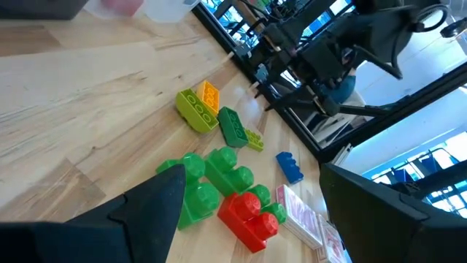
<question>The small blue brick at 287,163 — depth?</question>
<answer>Close to 47.5 cm.</answer>
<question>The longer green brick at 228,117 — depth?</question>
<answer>Close to 37.3 cm.</answer>
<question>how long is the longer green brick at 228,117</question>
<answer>It comes to about 7.0 cm.</answer>
